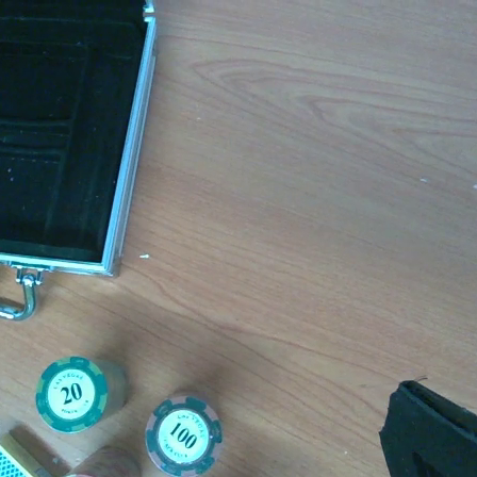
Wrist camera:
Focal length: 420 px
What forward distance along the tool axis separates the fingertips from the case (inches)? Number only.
10.3
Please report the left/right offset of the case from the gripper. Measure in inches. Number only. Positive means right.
-5.9
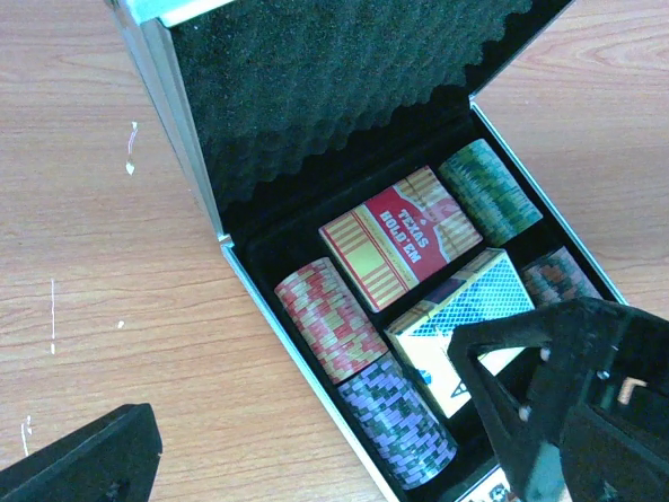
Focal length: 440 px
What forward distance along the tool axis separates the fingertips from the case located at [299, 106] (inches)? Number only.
4.9
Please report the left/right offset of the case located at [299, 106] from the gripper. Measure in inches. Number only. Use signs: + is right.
-1.0
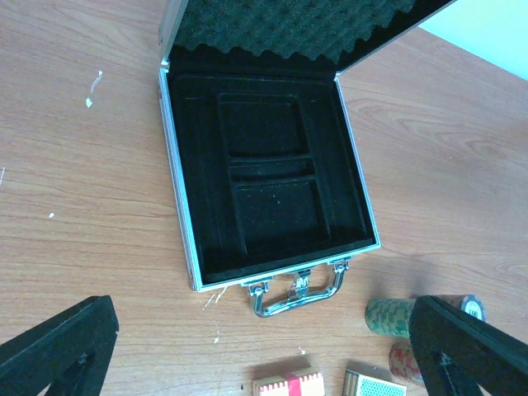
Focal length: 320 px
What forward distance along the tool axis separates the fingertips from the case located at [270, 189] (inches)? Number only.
9.6
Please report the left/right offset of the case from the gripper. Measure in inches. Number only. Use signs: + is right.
+0.3
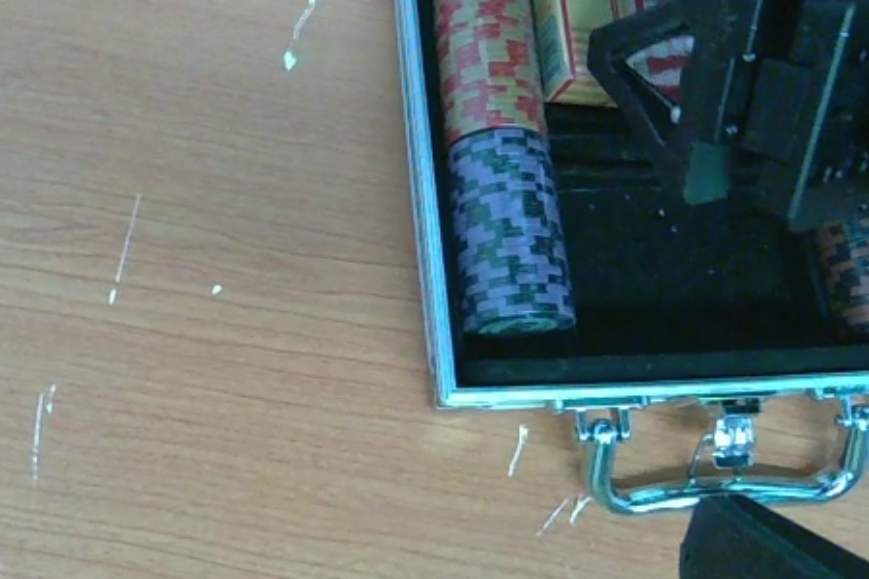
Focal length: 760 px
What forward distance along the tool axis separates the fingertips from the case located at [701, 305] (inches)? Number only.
7.5
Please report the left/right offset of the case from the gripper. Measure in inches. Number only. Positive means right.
+5.6
